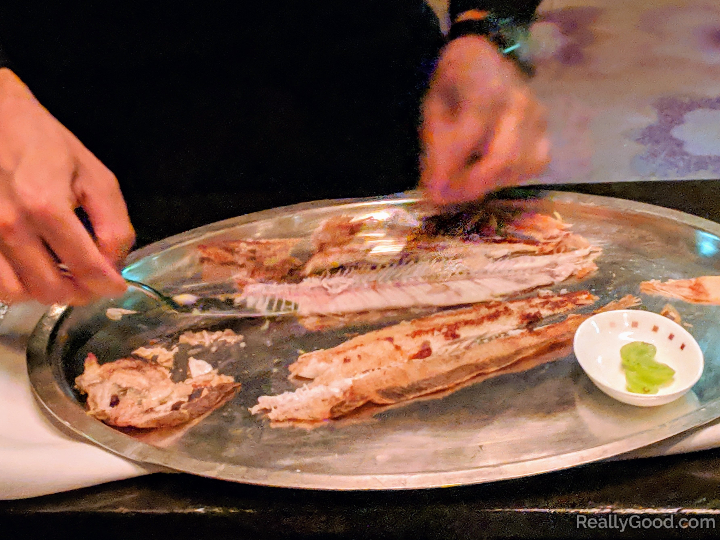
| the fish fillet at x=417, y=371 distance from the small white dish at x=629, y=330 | 14 cm |
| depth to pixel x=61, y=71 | 60 cm |
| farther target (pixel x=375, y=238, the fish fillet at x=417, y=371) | pixel x=375, y=238 |
